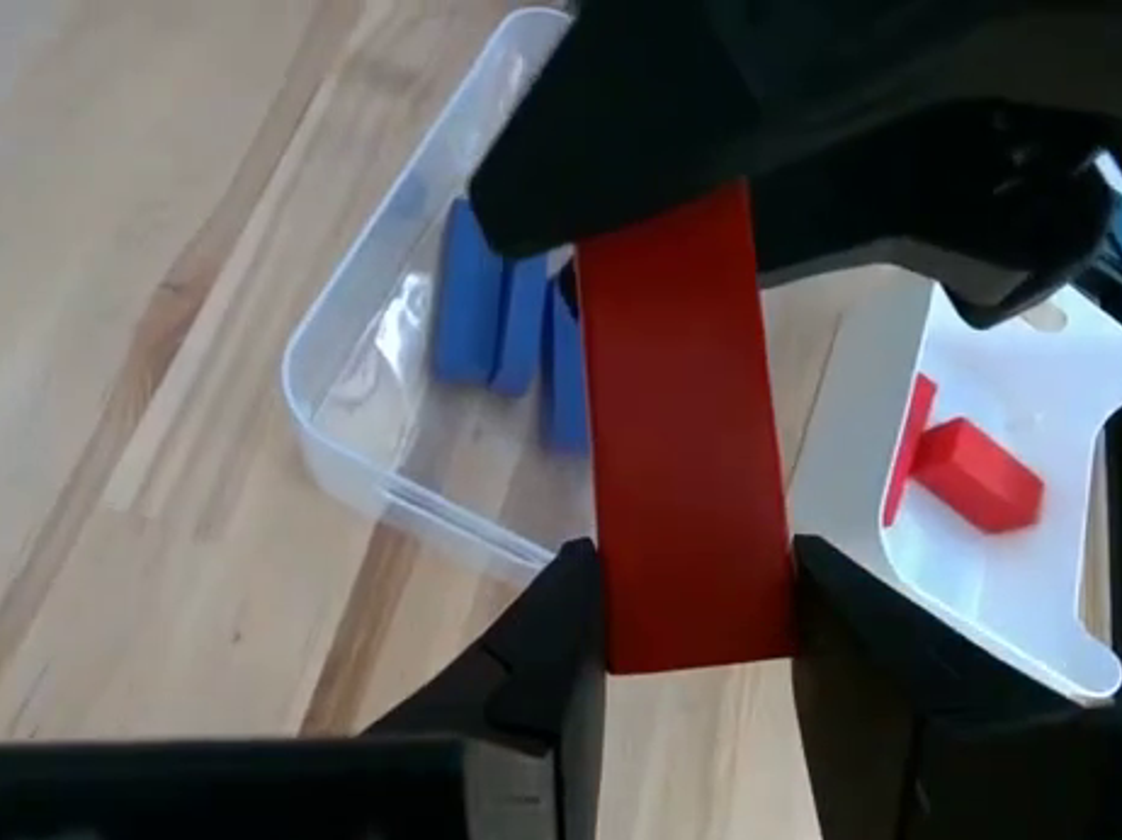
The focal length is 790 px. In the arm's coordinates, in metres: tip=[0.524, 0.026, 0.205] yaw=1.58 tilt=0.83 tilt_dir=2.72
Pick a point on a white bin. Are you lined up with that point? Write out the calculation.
White bin: pixel (1038, 596)
Spot straight below the gripper: (692, 573)
Error right in the image: about 0.290 m
Error up in the image: about 0.048 m (measured in the arm's xy plane; from this camera angle, the point appears below the landing spot)
Image right, in the arm's axes = (cos(yaw), sin(yaw)) = (cos(1.58), sin(1.58)) = (-0.009, 1.000)
Image up, in the arm's axes = (-sin(yaw), cos(yaw)) = (-1.000, -0.009)
Move = error right * image right + error up * image up = 0.290 * (-0.009, 1.000) + 0.048 * (-1.000, -0.009) = (-0.051, 0.290) m
Target = tip + move = (0.524, 0.026) + (-0.051, 0.290) = (0.473, 0.316) m
Length of the move = sqrt((-0.051)^2 + 0.290^2) = 0.294 m
Lined up (within 0.02 m)? 0.294 >= 0.02, so no
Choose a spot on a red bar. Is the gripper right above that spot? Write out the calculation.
Red bar: pixel (671, 462)
Spot straight below the gripper: (692, 573)
Error right in the image: about -0.009 m
Error up in the image: about 0.011 m
Image right, in the arm's axes = (cos(yaw), sin(yaw)) = (cos(1.58), sin(1.58)) = (-0.009, 1.000)
Image up, in the arm's axes = (-sin(yaw), cos(yaw)) = (-1.000, -0.009)
Move = error right * image right + error up * image up = -0.009 * (-0.009, 1.000) + 0.011 * (-1.000, -0.009) = (-0.011, -0.009) m
Target = tip + move = (0.524, 0.026) + (-0.011, -0.009) = (0.513, 0.017) m
Length of the move = sqrt((-0.011)^2 + (-0.009)^2) = 0.014 m
Lined up (within 0.02 m)? 0.014 < 0.02, so yes
